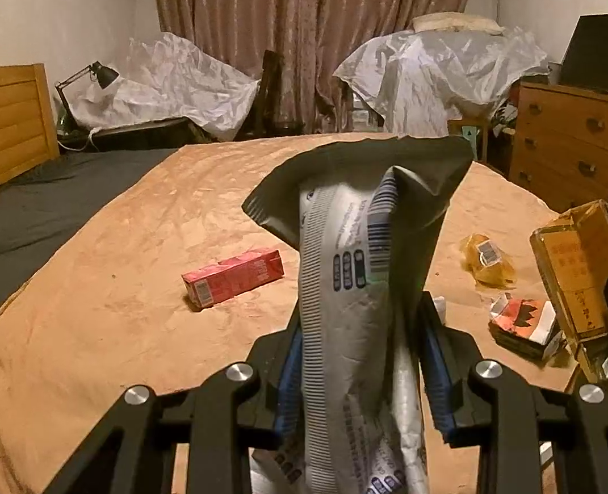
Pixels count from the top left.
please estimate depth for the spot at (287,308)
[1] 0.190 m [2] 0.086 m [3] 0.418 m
[3]
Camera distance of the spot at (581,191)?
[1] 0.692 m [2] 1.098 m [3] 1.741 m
[2]
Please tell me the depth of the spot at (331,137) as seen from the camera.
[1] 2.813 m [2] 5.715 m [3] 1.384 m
[3]
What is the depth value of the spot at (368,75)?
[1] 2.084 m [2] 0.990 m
[1]
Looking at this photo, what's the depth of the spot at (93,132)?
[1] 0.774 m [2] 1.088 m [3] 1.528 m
[3]
